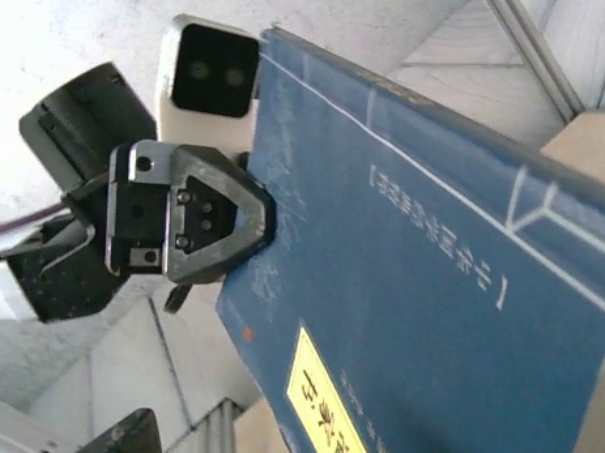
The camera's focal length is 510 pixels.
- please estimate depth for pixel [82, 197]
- 312 millimetres
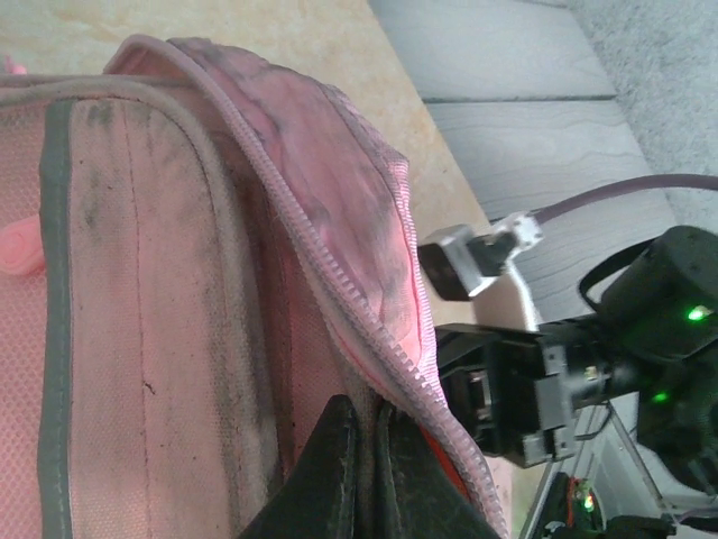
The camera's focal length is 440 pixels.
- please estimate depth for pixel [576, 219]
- 645 millimetres
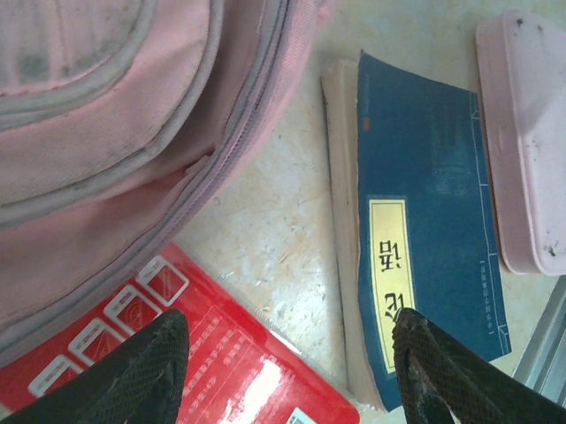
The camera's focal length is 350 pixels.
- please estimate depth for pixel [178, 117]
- 144 millimetres
